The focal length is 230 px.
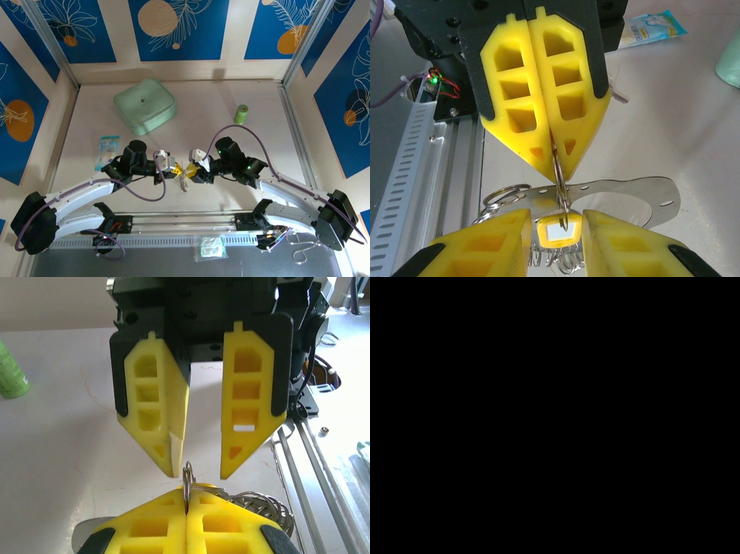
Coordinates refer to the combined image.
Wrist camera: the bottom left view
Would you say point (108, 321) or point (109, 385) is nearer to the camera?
point (109, 385)

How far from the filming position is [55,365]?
0.480 m

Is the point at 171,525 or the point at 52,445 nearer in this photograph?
the point at 171,525

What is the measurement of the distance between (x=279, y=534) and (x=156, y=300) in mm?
101

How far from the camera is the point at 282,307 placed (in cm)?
11.5

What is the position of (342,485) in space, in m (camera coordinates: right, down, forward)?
(0.184, 0.082, 0.269)

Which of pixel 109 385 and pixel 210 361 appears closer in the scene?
pixel 210 361

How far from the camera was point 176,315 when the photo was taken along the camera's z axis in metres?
0.112

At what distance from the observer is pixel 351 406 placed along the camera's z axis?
1.170 feet

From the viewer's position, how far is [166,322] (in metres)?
0.104

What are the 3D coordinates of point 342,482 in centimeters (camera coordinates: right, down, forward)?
(18.5, 7.9, 27.2)

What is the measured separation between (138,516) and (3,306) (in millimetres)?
829

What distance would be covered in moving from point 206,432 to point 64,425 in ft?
0.720

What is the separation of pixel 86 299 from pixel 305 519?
2.285 ft

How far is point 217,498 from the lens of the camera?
8.2 cm

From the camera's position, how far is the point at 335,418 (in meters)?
0.342

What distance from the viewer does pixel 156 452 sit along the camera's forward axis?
0.105m
